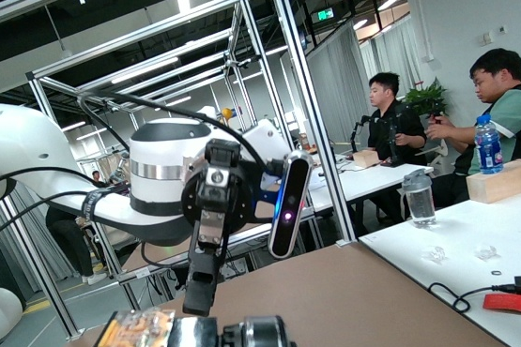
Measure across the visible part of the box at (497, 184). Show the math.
Real span ≈ 9.2 cm
Endpoints: (494, 174), (502, 198)
Span in pixels = √((502 − 494)² + (198 − 174)²) = 25 px
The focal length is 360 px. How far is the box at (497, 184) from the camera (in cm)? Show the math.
Depth = focal length × real span ÷ span in pixels = 360 × 9.2 ÷ 25 = 132.5 cm
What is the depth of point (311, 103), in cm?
125.9
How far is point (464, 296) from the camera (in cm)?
83.9
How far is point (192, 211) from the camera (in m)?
0.344
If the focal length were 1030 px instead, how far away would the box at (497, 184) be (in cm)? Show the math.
Depth = focal length × real span ÷ span in pixels = 1030 × 9.2 ÷ 25 = 379.0 cm
